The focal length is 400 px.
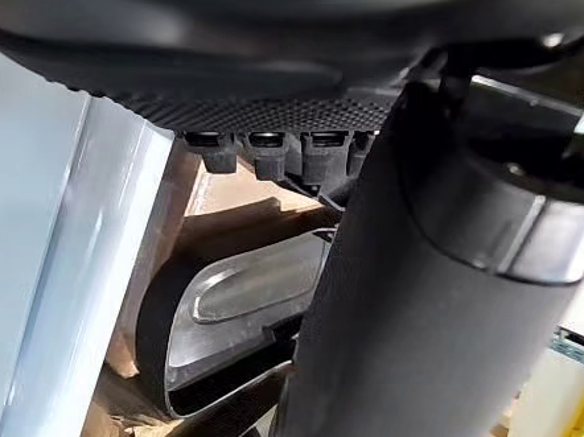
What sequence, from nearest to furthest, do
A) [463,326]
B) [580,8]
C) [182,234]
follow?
[580,8], [463,326], [182,234]

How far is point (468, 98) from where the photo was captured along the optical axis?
59 millimetres

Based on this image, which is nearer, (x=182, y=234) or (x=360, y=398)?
(x=360, y=398)

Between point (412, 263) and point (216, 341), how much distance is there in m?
0.314

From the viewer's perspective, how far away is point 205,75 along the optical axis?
0.204ft

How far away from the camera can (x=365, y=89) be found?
0.066 metres

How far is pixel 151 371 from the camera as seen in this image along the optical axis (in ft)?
0.980

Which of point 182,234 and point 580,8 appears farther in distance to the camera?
point 182,234

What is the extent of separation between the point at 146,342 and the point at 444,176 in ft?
0.929

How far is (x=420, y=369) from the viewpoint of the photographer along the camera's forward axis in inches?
3.00

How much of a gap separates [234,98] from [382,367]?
2.27 inches

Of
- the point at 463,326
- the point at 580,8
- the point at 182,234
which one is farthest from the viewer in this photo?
the point at 182,234

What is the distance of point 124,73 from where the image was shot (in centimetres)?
6.2

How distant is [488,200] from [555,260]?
0.015m

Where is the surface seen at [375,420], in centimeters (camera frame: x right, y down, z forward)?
(1.7, 4.0, 8.1)

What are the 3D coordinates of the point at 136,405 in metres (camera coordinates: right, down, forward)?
(-0.119, 0.144, 0.314)

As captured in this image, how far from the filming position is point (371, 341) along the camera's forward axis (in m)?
0.077

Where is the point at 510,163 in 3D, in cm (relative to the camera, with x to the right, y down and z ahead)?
(3.3, -0.8, 5.9)

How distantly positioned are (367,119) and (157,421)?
31.3cm

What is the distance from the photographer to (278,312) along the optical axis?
1.324ft

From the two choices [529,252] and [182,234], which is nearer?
[529,252]

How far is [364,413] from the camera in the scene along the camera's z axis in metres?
0.081

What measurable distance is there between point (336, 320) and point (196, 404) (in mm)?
282
